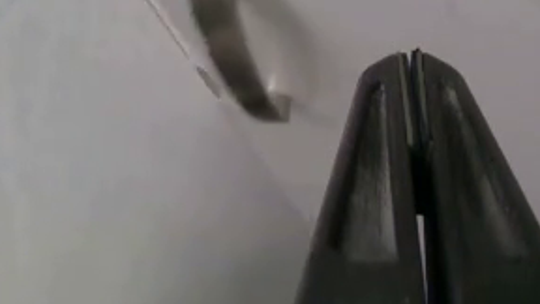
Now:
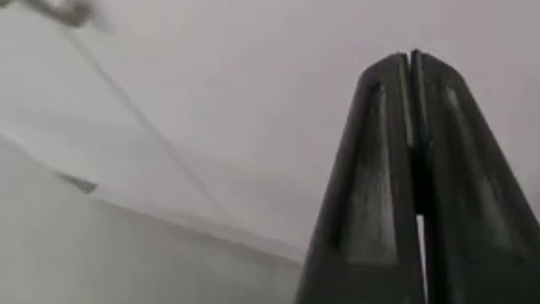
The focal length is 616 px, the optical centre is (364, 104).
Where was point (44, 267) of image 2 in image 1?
[173, 149]
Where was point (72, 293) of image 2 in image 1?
[194, 179]
